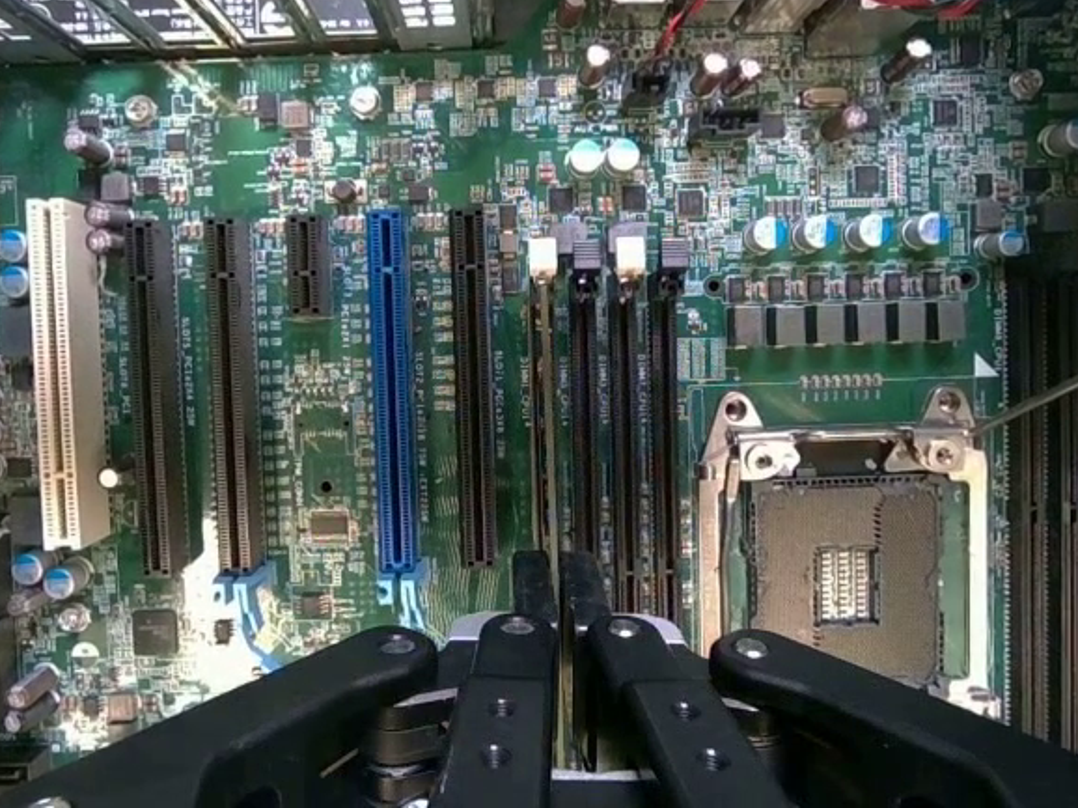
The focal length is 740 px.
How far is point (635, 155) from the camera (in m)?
0.182
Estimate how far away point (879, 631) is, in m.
0.193
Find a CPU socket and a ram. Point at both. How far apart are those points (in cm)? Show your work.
CPU socket: pixel (843, 568), depth ≈ 19.2 cm
Ram: pixel (545, 418), depth ≈ 18.8 cm
Offset across the image ≈ 8.9 cm
Depth offset = 19.2 - 18.8 = 0.4 cm
Distance = √(offset across the image² + depth offset²) = √(8.9² + 0.4²) = 8.9 cm
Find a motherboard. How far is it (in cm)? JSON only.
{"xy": [332, 172], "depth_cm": 19.1}
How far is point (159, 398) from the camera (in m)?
0.185
